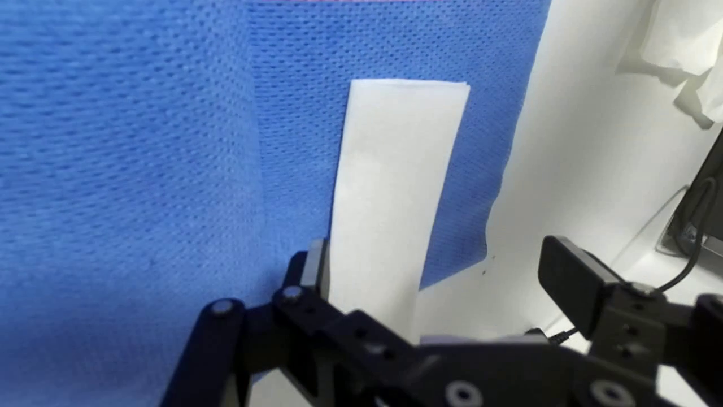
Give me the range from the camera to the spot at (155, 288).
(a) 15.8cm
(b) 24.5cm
a
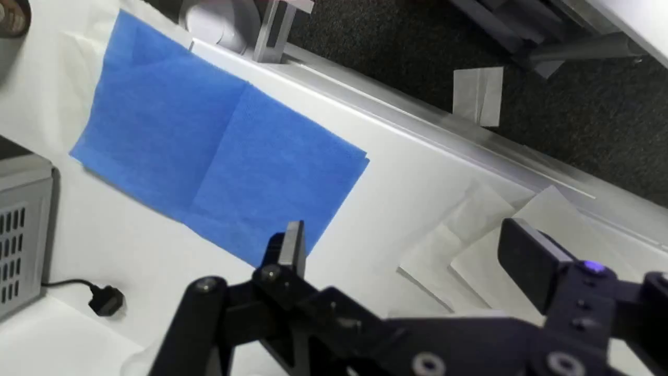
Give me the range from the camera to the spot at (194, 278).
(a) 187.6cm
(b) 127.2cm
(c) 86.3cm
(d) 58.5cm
d
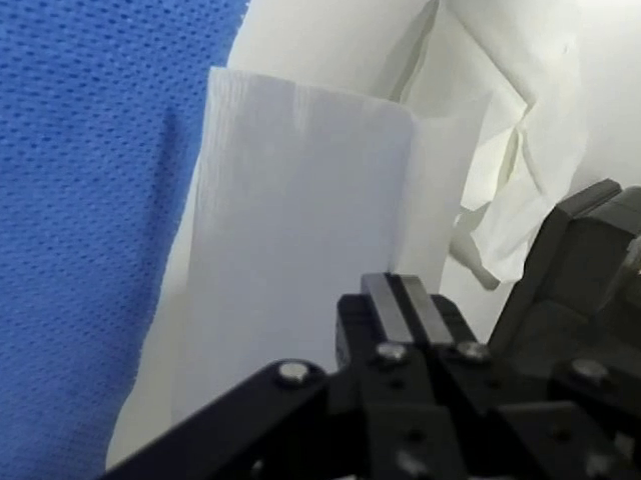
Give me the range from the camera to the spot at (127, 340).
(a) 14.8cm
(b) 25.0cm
b
